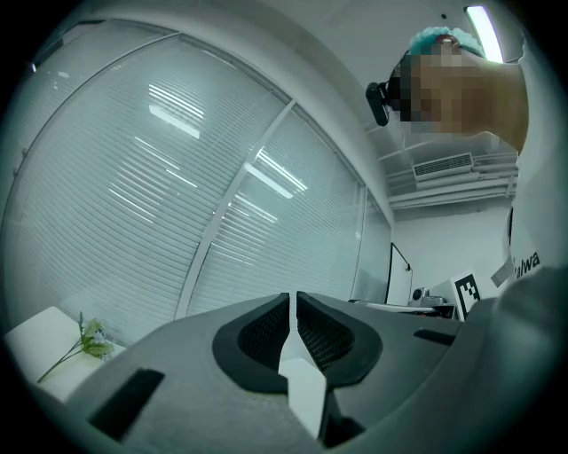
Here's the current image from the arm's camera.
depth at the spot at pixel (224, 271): 47.8 cm
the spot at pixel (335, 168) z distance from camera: 100.1 cm
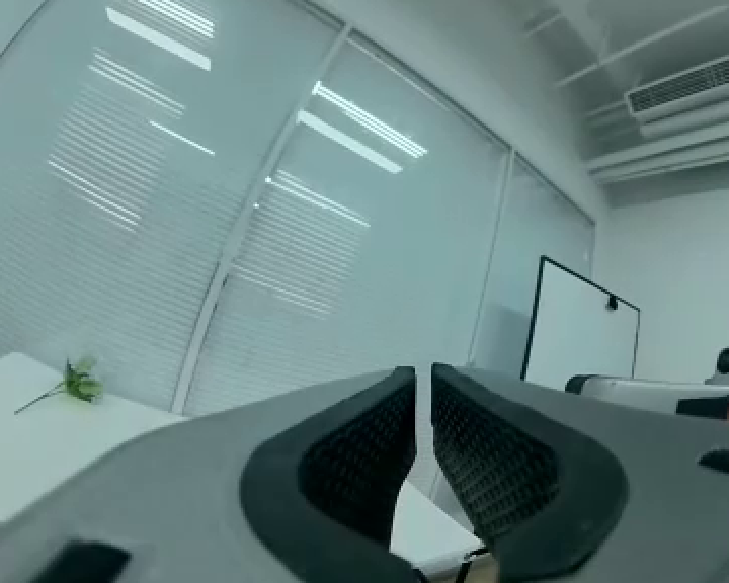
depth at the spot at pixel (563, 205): 169.7 cm
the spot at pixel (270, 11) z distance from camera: 86.4 cm
